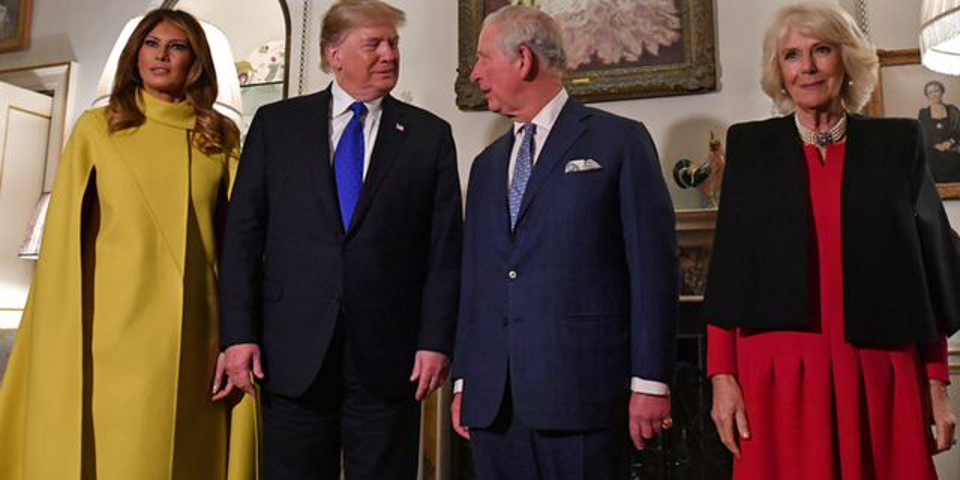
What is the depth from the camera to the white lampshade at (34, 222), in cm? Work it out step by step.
Opposite edges: (43, 192), (30, 259)
Real size parallel to the image plane ≈ 32.2 cm
Size in pixels = sqrt((43 - 30)^2 + (259 - 192)^2) = 68 px
Focal length ≈ 730 px
Distance = focal length * real size / size in pixels = 730 * 32.2 / 68 = 345.7 cm
